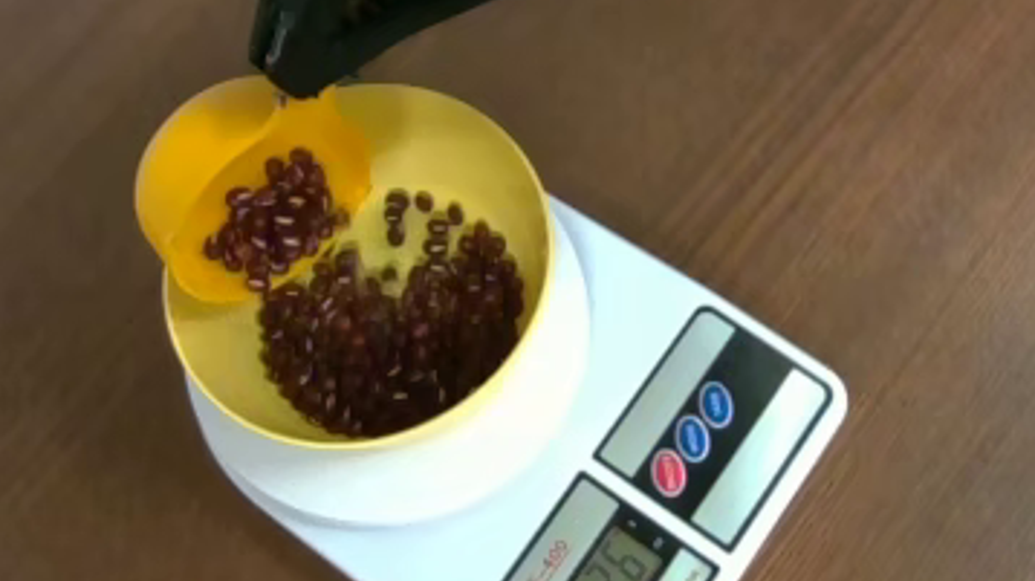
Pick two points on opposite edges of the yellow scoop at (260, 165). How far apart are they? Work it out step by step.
Actual size ~ 6.1 cm
Edge pixels: (156, 252), (334, 104)
Size in pixels = sqrt((334 - 156)**2 + (252 - 104)**2) = 231 px
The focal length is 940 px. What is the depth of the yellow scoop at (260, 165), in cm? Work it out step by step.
Distance from the camera = focal length * actual size / size in pixels = 940 * 6.1 / 231 = 24.8 cm
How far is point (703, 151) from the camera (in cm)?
37.6
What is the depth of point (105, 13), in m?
0.433
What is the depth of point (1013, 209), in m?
0.355
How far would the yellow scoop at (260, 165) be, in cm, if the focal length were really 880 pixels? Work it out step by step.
Distance from the camera = focal length * actual size / size in pixels = 880 * 6.1 / 231 = 23.2 cm
